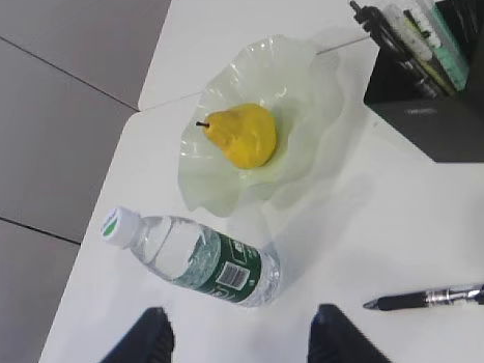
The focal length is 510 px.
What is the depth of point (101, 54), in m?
1.415
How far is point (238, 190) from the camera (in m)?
0.594
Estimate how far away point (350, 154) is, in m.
0.493
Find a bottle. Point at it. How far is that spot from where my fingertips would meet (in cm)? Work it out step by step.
Where the fingertips would meet: at (235, 320), depth ≈ 12.1 cm
Bottle: at (202, 258), depth ≈ 44.1 cm
Forward = object depth − fingertip depth = 44.1 − 12.1 = 32.0 cm
Right of the fingertips ≈ -3.2 cm
Down from the fingertips ≈ 1.4 cm
Total distance = √(forward² + right² + down²) = √(32.0² + (-3.2)² + 1.4²) = 32.2 cm
